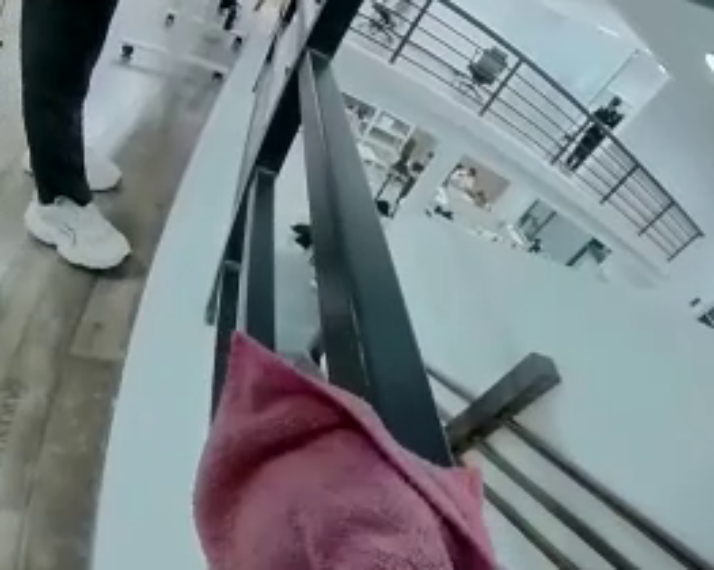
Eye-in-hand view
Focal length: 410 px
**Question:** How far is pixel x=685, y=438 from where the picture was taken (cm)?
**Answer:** 115.5

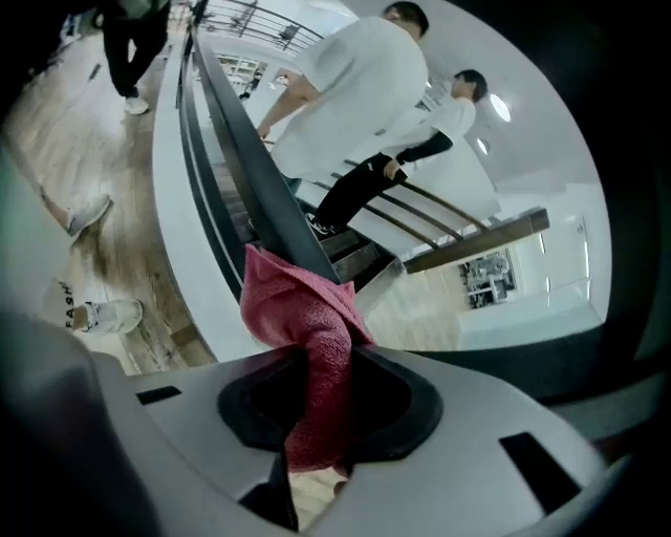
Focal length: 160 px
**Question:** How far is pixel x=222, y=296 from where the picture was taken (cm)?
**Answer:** 50.9

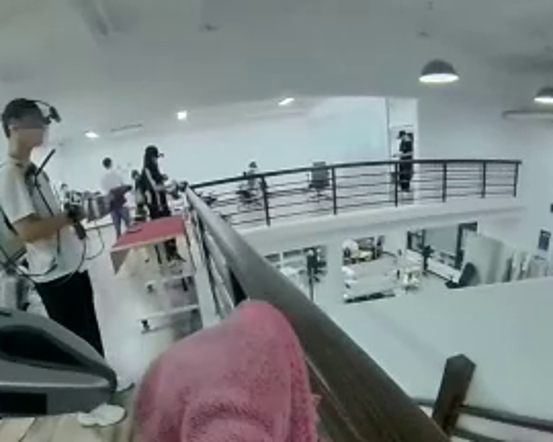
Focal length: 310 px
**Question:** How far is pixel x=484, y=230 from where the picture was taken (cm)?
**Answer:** 803.3

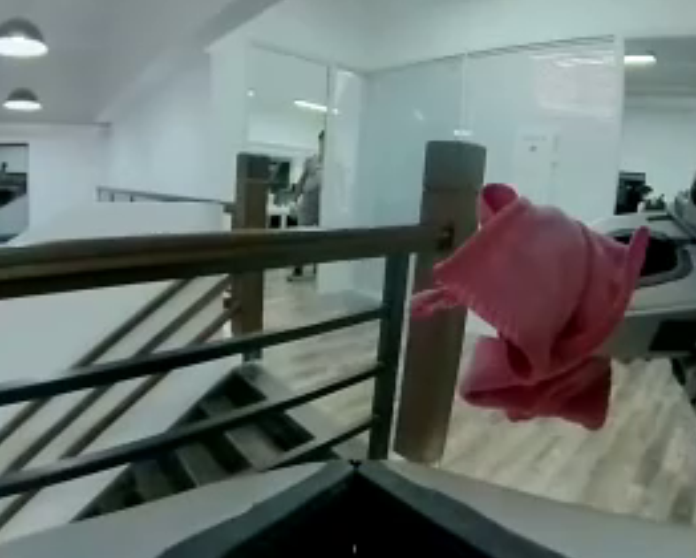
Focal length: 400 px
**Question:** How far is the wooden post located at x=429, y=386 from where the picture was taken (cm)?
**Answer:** 137.1

